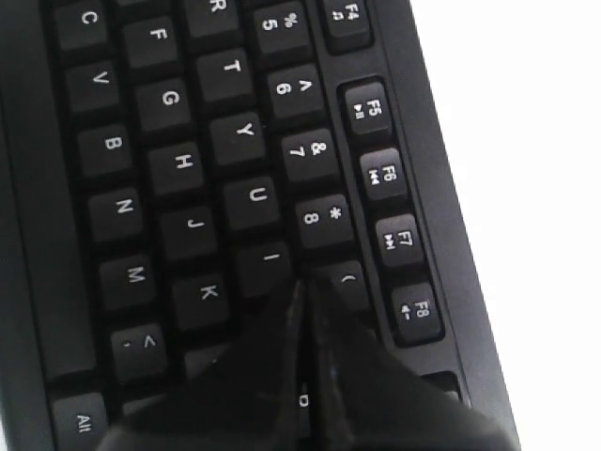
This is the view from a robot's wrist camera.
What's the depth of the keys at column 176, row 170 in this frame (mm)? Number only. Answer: 131
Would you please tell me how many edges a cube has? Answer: A cube has twelve edges.
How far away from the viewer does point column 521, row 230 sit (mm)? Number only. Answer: 147
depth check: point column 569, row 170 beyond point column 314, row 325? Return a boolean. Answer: true
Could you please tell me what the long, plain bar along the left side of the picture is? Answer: It appears to be the space bar of a keyboard.
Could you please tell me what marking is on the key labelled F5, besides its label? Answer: The F5 key also has a small play/pause symbol printed on it in white.
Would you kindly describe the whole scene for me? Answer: A black computer keyboard with white lettering lies at a steep angle, so its letters appear turned sideways. A plain white surface fills the right side of the view. A dark, blurry shape, possibly part of the gripper, covers some of the keys at the bottom.
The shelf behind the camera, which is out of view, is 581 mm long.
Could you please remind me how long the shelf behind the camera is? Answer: It is 581 mm long.
